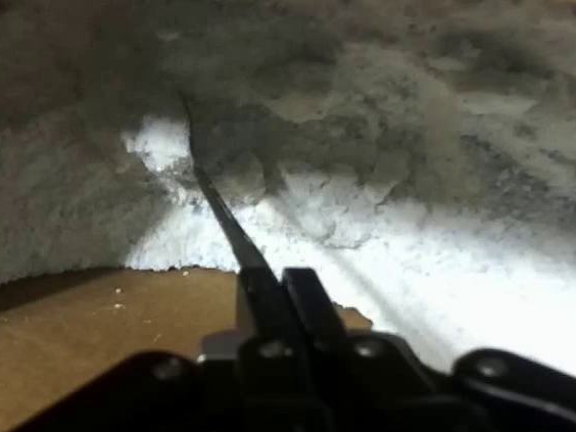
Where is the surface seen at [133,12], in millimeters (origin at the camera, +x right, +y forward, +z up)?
(-60, 285, 79)

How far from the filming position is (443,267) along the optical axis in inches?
11.54

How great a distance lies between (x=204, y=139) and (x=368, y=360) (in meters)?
0.196

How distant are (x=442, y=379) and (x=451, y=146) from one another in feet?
0.535

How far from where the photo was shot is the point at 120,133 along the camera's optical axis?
306 millimetres

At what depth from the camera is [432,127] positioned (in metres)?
0.279

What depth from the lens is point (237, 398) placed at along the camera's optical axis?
0.120 meters

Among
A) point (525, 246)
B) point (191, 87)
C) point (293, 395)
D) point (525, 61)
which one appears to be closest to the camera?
point (293, 395)

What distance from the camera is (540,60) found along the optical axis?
251mm

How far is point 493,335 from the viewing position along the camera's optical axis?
0.924ft

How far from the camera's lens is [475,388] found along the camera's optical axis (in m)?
0.123

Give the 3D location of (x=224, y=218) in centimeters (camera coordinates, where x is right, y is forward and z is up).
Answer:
(-2.6, 30.8, -0.1)

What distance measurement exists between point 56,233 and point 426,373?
0.683 feet

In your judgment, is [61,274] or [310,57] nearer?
[310,57]

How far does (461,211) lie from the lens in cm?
28.8

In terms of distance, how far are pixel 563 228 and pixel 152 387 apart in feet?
0.650

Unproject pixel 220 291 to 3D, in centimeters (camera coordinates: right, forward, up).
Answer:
(-2.8, 31.1, -3.1)

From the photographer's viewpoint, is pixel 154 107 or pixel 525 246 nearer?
pixel 525 246

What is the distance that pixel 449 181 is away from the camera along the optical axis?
287mm

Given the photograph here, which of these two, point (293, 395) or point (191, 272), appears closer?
point (293, 395)

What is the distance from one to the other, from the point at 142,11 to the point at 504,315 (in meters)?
0.173

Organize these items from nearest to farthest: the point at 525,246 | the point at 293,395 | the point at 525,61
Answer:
1. the point at 293,395
2. the point at 525,61
3. the point at 525,246

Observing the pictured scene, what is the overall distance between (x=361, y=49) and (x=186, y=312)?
0.388 ft
